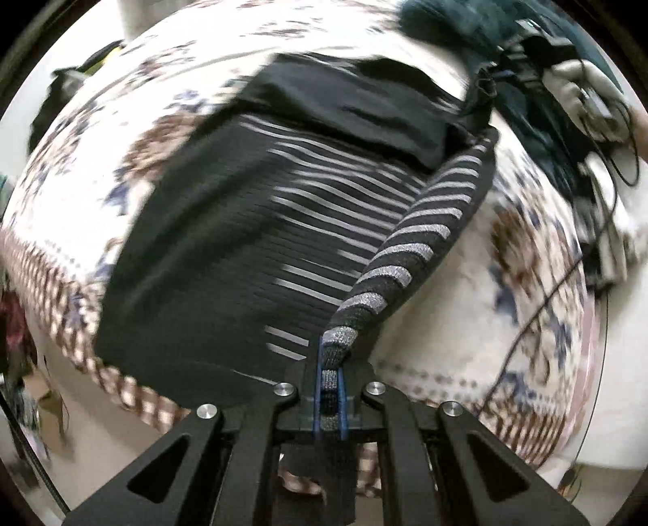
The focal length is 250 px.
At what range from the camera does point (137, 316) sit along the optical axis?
0.205 meters

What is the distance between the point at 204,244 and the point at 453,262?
0.269m

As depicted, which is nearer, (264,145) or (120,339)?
(120,339)

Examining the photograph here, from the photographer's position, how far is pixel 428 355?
227mm

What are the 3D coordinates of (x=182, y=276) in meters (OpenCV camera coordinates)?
(-0.147, 0.001, 0.221)

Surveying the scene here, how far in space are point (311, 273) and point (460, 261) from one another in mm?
169

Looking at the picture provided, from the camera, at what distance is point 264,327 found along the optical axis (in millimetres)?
219

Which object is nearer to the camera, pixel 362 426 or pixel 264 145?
pixel 362 426

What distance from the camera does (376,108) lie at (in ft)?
0.969

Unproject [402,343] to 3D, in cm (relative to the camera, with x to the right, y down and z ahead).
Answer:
(7.3, 6.6, 22.8)

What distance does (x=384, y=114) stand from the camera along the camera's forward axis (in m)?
0.293

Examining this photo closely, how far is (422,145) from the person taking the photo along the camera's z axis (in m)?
0.282

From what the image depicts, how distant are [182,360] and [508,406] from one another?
0.384 metres

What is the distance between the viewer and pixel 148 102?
0.275 meters

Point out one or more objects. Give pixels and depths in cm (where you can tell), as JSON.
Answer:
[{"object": "floral bedsheet", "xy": [466, 324], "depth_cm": 23.8}, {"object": "black cable", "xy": [546, 302]}, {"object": "small black garment", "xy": [226, 227], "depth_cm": 23.7}]

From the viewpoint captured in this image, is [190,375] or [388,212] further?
[388,212]

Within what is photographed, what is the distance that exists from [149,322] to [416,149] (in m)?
0.377

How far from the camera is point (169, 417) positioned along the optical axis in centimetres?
18.6
